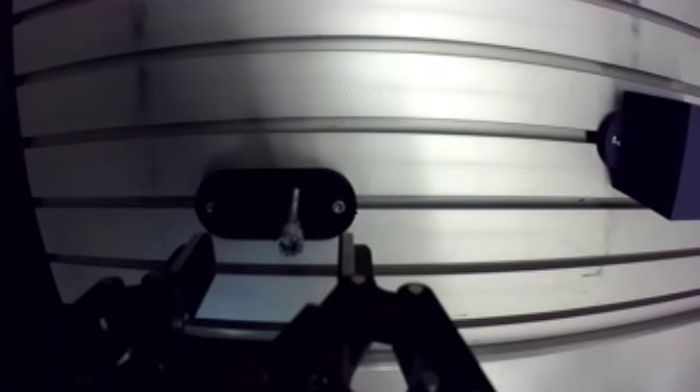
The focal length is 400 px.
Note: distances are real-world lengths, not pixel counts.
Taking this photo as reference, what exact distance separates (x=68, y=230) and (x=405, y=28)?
0.951ft

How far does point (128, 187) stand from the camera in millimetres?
251

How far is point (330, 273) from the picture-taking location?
0.921 feet

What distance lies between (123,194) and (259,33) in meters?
0.147

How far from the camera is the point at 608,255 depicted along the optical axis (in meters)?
0.280

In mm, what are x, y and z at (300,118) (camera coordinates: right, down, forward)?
(-28, -54, 238)

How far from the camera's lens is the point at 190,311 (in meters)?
0.139

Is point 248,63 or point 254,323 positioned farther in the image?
point 254,323

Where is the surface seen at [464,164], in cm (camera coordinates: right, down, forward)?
(7.6, -2.8, 25.0)

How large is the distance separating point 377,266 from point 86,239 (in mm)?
227

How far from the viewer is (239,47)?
0.227 meters

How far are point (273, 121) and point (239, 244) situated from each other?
86 mm

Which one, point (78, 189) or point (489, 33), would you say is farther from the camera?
point (78, 189)

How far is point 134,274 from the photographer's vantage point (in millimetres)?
275

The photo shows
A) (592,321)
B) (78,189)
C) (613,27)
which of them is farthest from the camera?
(592,321)

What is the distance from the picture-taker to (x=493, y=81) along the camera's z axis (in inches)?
9.09

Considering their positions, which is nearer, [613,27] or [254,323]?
[613,27]

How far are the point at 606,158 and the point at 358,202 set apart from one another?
18.2 centimetres

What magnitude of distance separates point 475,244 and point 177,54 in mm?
238

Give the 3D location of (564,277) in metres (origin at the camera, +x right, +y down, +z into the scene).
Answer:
(0.174, 0.057, 0.282)

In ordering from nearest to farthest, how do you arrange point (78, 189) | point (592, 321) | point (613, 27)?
point (613, 27), point (78, 189), point (592, 321)

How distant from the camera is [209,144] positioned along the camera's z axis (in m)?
0.243

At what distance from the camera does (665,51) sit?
21.7 centimetres
